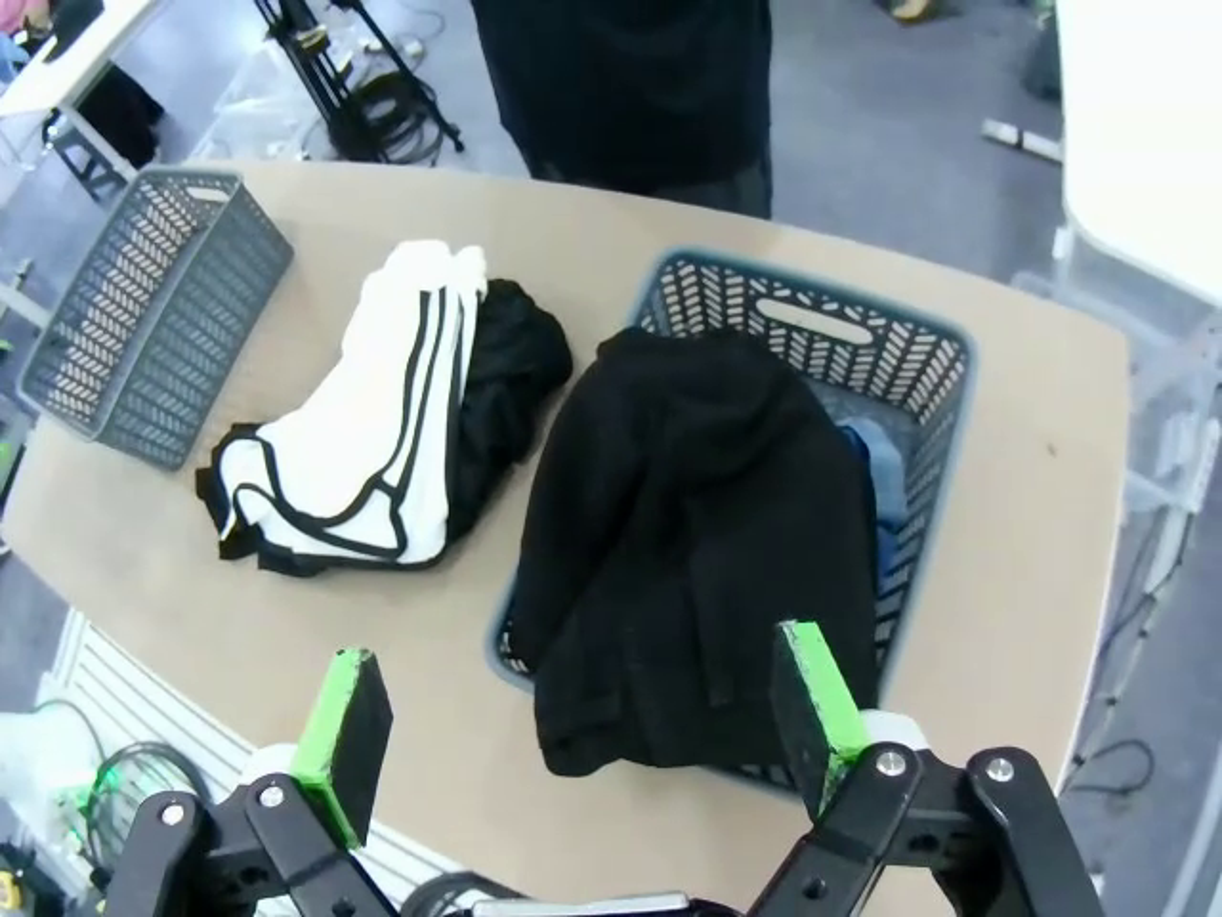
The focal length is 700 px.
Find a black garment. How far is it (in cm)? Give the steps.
Location: (701, 511)
Endpoints: (523, 553), (874, 548)
Size in pixels = √((874 - 523)² + (553 - 548)²) = 351 px
Actual size ≈ 19.1 cm
Depth = focal length × actual size / size in pixels = 700 × 19.1 / 351 = 38.1 cm
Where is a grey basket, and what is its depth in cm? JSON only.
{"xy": [210, 277], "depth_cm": 58.2}
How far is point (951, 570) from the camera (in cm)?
47.4
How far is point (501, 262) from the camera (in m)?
0.628
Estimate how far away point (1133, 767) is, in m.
1.080
